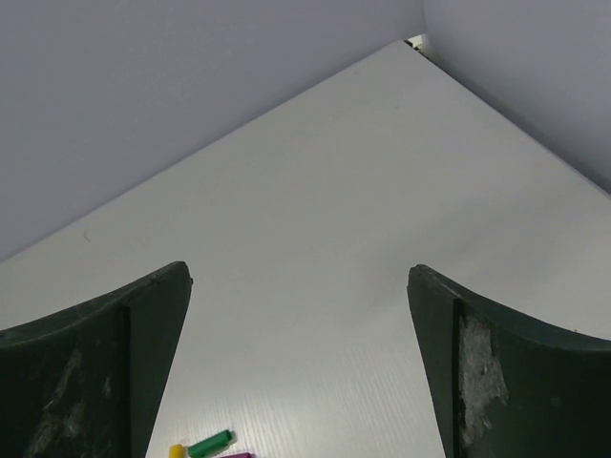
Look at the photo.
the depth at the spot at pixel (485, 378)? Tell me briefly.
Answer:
I'd estimate 84 millimeters.
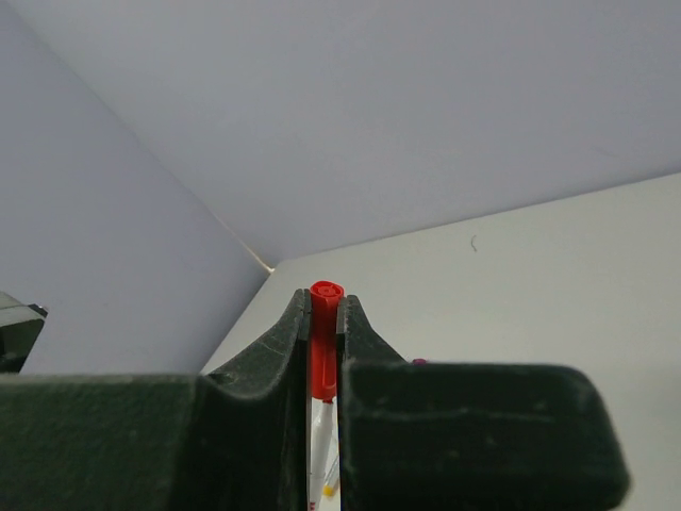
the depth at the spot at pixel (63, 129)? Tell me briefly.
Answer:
I'd estimate 708 millimeters.
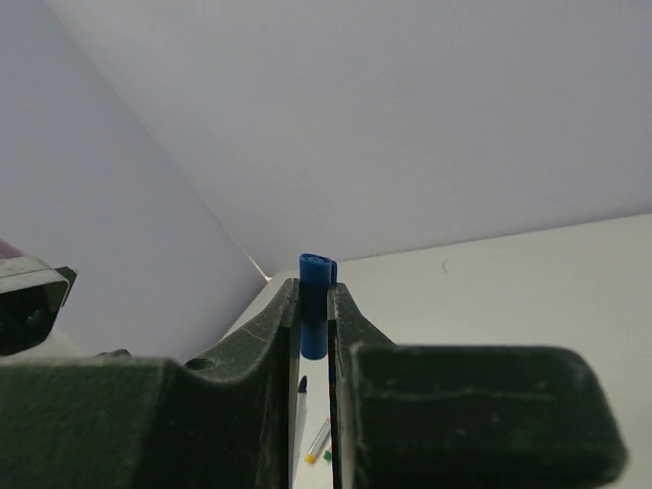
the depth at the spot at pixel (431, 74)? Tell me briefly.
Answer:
I'd estimate 525 millimeters.
